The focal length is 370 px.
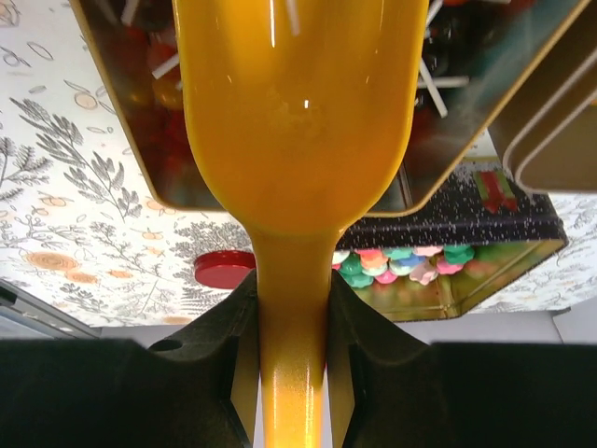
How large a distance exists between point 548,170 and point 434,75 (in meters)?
0.060

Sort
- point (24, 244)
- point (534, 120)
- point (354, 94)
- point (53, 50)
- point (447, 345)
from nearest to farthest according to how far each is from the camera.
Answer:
point (447, 345) < point (354, 94) < point (534, 120) < point (53, 50) < point (24, 244)

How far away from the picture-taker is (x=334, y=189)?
100mm

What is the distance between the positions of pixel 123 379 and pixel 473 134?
12.4 centimetres

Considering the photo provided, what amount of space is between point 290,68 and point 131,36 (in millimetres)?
55

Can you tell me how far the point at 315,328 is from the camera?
0.112 m

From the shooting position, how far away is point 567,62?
10.1 centimetres

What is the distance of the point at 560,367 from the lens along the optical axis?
33 millimetres

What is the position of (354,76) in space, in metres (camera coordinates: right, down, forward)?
(0.014, -0.038, 0.090)

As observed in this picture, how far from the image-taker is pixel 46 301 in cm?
40.5

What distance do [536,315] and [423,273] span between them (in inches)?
16.84

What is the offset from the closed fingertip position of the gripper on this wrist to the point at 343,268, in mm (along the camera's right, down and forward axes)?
(40, 16, 168)

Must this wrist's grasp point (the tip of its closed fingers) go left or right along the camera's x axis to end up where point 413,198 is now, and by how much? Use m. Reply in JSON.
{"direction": "right", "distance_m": 0.051}

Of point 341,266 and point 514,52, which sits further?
point 341,266

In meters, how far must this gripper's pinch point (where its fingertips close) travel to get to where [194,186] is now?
0.055

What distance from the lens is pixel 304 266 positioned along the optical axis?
10.5 centimetres

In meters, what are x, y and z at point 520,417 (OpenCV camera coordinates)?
(0.018, 0.016, 0.030)

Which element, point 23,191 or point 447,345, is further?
point 23,191

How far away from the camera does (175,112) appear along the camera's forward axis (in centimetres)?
15.1

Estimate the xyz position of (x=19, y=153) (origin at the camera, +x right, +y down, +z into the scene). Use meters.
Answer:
(-0.147, -0.039, 0.190)

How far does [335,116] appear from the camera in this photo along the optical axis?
0.094 m

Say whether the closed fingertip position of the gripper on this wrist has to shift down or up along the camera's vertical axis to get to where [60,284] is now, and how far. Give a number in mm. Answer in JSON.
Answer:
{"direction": "down", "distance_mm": 36}

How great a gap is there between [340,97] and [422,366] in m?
0.071

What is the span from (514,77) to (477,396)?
10.2 centimetres

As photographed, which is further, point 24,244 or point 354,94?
point 24,244

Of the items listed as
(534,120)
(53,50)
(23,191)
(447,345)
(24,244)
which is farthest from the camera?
(24,244)

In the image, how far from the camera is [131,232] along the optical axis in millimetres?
274
